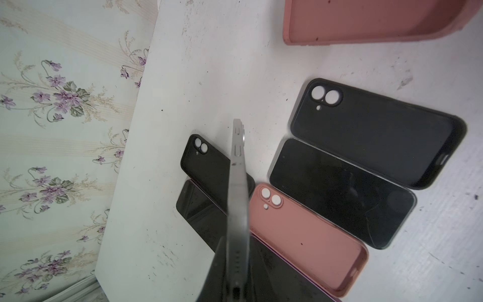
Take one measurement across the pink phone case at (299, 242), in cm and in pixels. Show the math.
Physical size ≈ 7.8 cm
Edges: (288, 262), (317, 214)
Size in pixels = √((317 − 288)² + (262 − 214)²) = 56 px
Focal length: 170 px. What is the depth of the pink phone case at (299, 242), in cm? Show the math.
Depth = focal length × physical size / size in pixels = 170 × 7.8 / 56 = 23.7 cm
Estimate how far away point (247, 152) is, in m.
0.272
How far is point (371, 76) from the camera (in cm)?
19.5
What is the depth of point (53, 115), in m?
0.352
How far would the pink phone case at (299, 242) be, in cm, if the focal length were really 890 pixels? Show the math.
Depth = focal length × physical size / size in pixels = 890 × 7.8 / 56 = 124.0 cm
